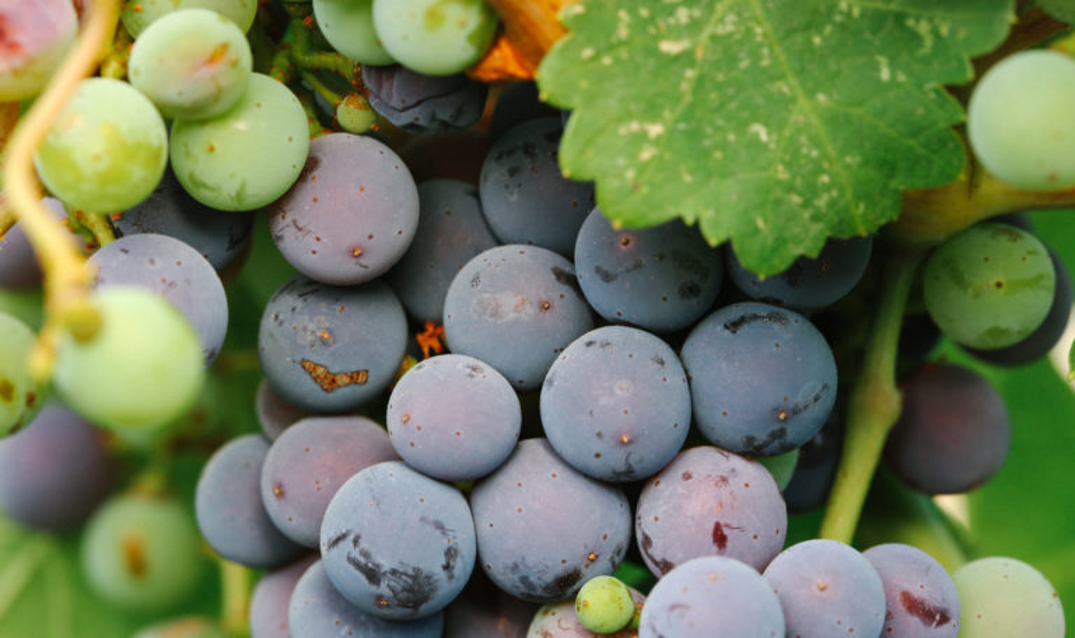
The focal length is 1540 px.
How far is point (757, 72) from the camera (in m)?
0.135
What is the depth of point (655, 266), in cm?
14.5
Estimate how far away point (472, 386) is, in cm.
14.4
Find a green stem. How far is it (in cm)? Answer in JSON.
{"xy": [871, 399], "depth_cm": 16.2}
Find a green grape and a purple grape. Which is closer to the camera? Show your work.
Green grape: pixel (132, 363), depth ≈ 10.8 cm
Purple grape: pixel (547, 525), depth ≈ 14.3 cm
Comparison: 10.8 < 14.3
Closer to the camera: green grape
